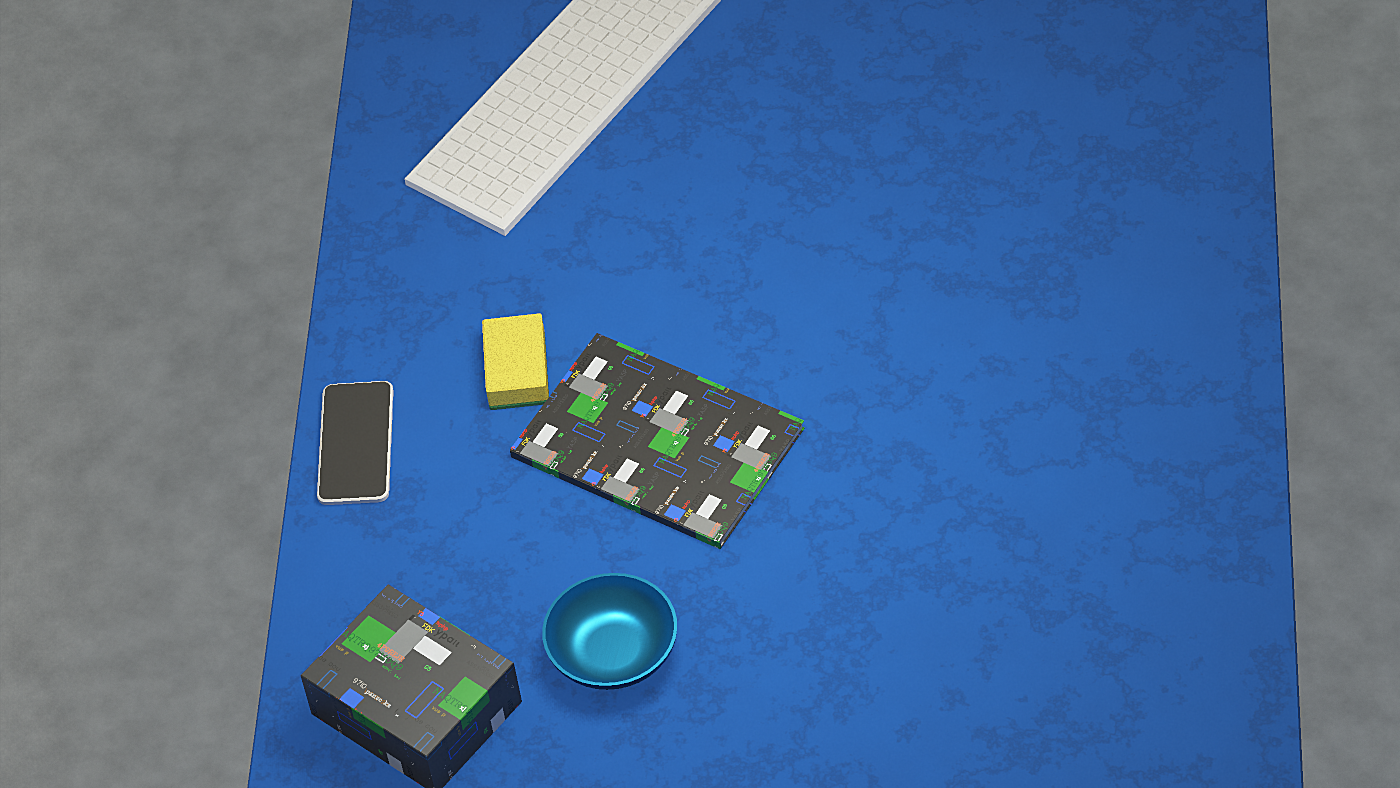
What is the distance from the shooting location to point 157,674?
16.584 feet

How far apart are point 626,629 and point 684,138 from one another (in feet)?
2.020

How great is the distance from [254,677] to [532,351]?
1.087 m

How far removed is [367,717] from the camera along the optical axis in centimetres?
380.9

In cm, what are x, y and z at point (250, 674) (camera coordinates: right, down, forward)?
(-54.7, 34.2, 504.4)

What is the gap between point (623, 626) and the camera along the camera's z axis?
3.924 m

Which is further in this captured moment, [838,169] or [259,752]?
[838,169]

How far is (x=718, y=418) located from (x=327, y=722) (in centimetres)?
49.4

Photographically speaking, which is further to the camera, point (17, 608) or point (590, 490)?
point (17, 608)

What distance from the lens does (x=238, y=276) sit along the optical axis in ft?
17.807

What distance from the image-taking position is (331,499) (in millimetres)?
4038

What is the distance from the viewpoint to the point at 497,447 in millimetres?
4070

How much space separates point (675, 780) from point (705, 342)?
51.2 centimetres

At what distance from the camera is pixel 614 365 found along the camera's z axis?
4104 mm

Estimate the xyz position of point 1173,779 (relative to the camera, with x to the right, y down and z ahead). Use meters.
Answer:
(0.432, 0.352, 3.777)

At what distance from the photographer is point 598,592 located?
3932 millimetres

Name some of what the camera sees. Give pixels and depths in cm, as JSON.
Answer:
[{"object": "bowl", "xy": [610, 631], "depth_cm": 392.2}, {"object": "book", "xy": [658, 440], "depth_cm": 404.3}]
